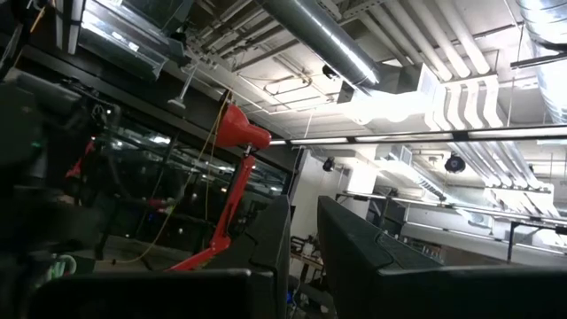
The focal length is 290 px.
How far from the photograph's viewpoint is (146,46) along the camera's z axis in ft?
11.60

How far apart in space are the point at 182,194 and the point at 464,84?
4.04 m

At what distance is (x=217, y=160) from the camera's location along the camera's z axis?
194.91 inches

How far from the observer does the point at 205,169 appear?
4837 millimetres

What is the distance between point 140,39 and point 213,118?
5.953 ft

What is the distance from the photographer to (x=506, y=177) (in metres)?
3.82

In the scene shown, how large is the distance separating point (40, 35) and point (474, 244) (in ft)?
23.61

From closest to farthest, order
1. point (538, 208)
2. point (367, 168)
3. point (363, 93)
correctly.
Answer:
point (363, 93) < point (538, 208) < point (367, 168)

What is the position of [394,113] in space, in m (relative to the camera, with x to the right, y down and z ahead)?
(1.135, -0.433, 2.884)

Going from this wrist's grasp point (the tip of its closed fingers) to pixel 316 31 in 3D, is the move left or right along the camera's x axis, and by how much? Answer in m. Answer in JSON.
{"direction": "right", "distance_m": 0.249}

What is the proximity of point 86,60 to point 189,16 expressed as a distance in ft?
6.31

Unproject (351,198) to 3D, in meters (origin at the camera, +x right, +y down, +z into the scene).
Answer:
(1.377, 0.830, 5.698)

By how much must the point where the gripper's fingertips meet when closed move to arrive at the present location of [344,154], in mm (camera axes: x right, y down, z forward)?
(1178, -63, 5377)

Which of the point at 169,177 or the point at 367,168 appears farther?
the point at 367,168

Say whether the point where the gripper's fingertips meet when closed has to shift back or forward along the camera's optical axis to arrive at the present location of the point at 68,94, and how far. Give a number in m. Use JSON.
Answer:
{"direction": "forward", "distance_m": 0.245}

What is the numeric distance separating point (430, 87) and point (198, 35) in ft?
8.80

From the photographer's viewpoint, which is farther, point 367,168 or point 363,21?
point 367,168

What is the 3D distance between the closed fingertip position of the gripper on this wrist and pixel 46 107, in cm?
36.8

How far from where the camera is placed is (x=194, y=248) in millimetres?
4582

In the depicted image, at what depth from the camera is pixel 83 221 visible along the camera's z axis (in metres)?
0.32

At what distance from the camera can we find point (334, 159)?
572.5cm

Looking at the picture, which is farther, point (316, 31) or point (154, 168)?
point (154, 168)

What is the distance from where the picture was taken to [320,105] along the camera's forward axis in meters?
4.07

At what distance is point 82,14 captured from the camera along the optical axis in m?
2.92

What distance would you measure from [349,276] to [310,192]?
214.17 inches

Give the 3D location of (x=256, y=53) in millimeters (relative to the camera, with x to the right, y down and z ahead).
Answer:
(-319, -1307, 3637)

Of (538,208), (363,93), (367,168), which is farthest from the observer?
(367,168)
